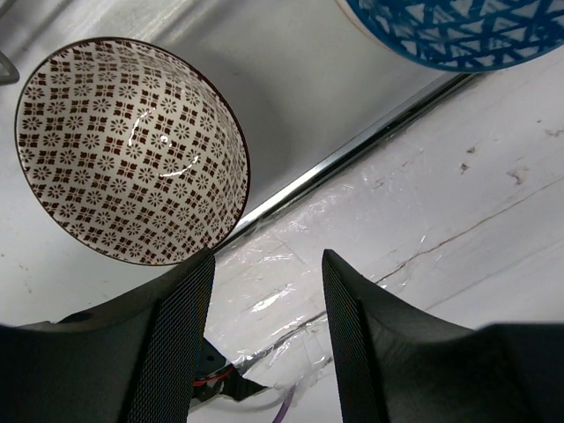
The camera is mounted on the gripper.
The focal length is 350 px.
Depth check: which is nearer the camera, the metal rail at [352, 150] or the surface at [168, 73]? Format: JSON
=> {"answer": "surface at [168, 73]"}
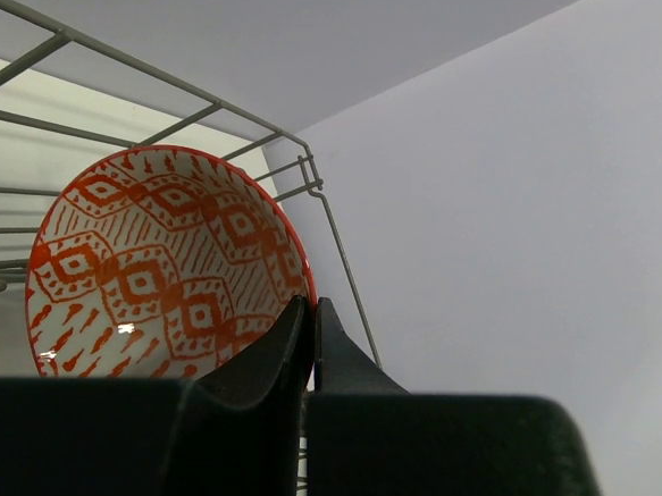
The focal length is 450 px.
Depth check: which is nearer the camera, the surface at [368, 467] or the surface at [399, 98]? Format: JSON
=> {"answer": "surface at [368, 467]"}
